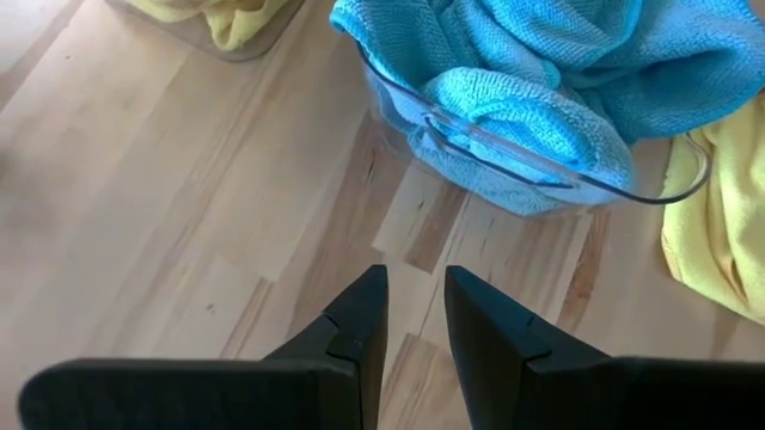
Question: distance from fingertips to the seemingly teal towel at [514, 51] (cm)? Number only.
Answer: 12.4

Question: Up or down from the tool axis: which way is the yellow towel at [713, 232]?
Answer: down

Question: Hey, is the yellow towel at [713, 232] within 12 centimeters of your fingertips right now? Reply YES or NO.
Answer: NO

